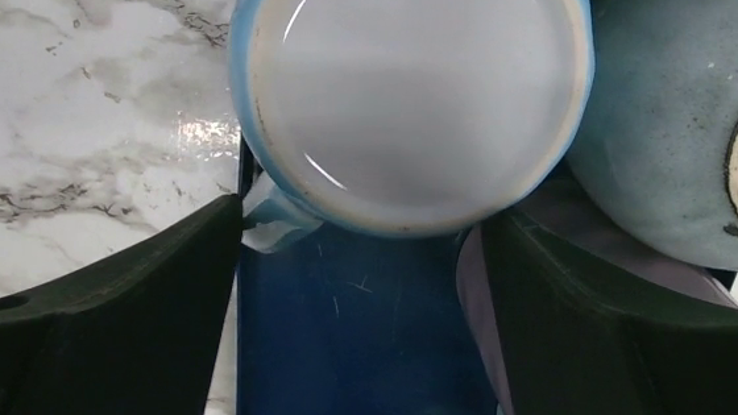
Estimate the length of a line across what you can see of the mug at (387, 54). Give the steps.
Actual size ≈ 7.5 cm
Edge pixels: (231, 68), (591, 38)
Apparent size = √((591 − 231)² + (68 − 38)²) = 361 px
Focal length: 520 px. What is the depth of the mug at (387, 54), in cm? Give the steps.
Distance = focal length × actual size ÷ apparent size = 520 × 7.5 ÷ 361 = 10.8 cm
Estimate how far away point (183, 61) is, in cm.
19.0
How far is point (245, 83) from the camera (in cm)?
10.3
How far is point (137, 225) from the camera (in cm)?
21.1
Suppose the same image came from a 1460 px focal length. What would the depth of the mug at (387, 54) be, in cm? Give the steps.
Distance = focal length × actual size ÷ apparent size = 1460 × 7.5 ÷ 361 = 30.3 cm
